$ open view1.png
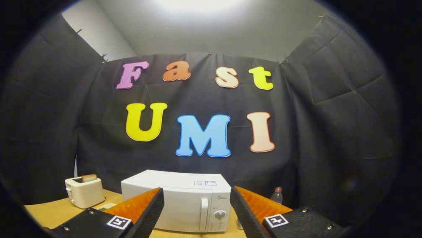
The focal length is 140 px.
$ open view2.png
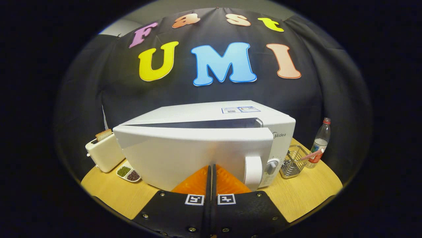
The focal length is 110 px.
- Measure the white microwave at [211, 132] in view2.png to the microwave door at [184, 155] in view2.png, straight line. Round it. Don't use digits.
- Two inches
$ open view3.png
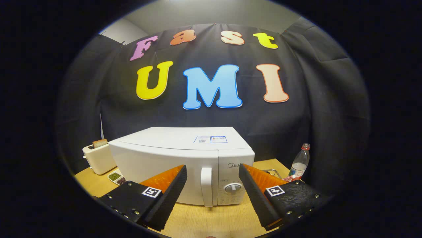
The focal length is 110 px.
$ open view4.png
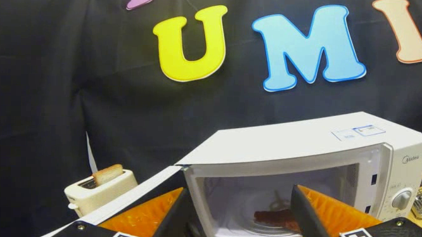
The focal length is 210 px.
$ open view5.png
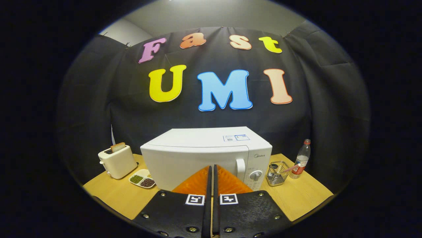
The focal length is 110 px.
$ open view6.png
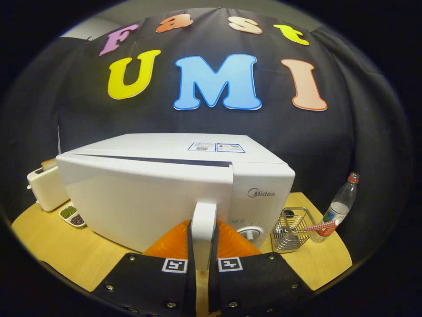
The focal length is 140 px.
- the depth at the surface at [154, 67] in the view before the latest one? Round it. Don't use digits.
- Twenty-five inches
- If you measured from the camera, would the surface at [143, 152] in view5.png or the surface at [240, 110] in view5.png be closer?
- The surface at [143, 152] in view5.png
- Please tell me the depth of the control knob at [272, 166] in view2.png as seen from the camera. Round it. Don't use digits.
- Seven inches
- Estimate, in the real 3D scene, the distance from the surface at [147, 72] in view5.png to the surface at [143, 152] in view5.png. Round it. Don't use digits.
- Twenty-nine inches
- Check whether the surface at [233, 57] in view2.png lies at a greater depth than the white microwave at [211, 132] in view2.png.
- Yes
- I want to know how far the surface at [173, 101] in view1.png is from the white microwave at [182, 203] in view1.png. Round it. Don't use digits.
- Twenty-nine inches
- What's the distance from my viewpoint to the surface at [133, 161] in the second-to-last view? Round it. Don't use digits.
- Eighteen inches
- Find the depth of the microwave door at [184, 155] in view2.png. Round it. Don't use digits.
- Five inches
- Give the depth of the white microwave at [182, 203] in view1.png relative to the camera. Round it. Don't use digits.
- Thirteen inches
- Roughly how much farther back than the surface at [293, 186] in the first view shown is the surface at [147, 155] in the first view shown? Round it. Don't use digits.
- Six inches
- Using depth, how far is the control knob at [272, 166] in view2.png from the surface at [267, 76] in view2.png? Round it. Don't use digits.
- Twenty inches
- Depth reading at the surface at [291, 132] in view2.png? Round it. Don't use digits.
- Six inches
